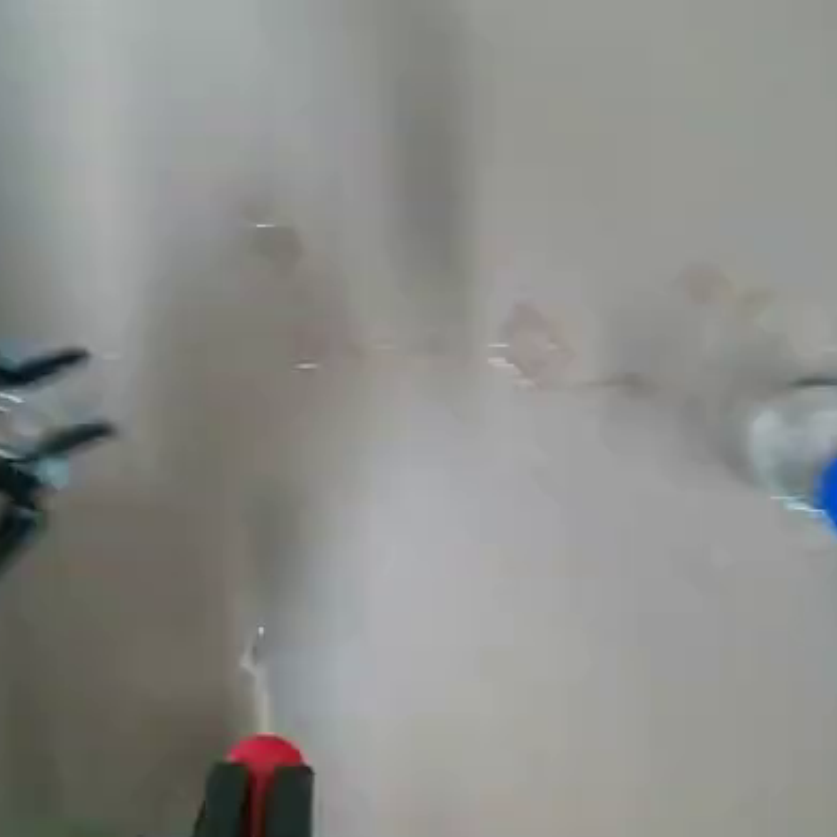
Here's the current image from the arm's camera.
the red dropper at (x=260, y=756) left/right from fingers - 0.1 cm to the left
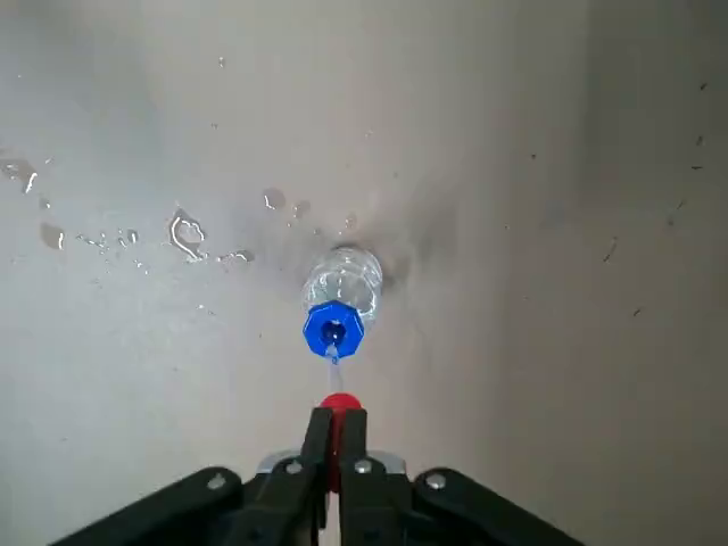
the red dropper bulb at (x=338, y=403) left/right from fingers - 0.1 cm to the left
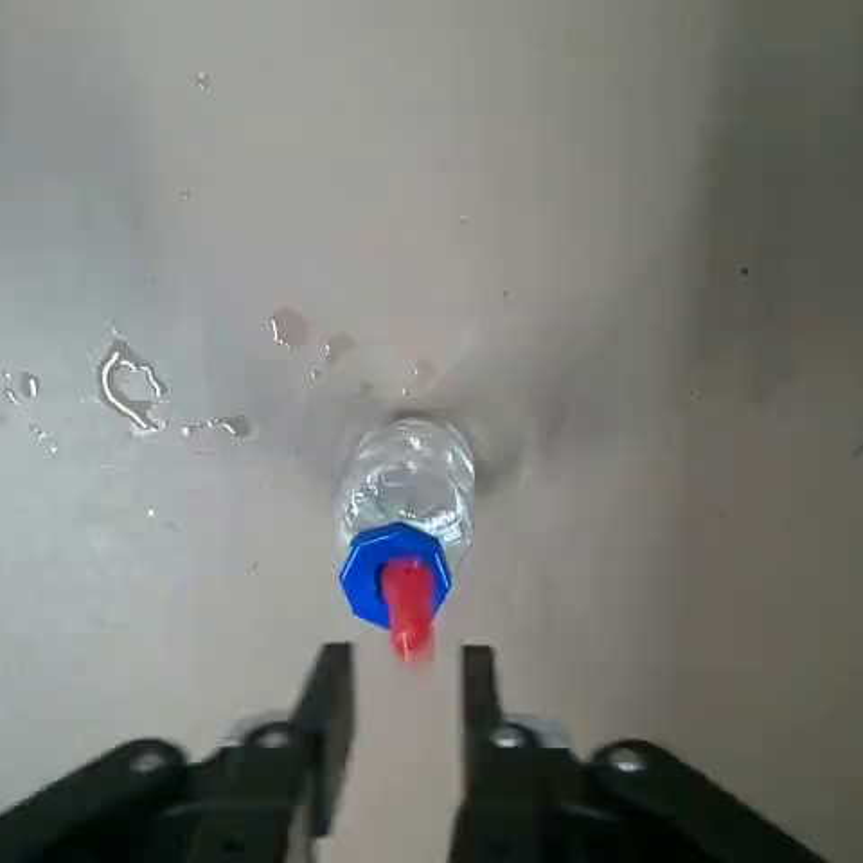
the dropper bottle at (x=409, y=484) left/right from fingers - 0.7 cm to the left
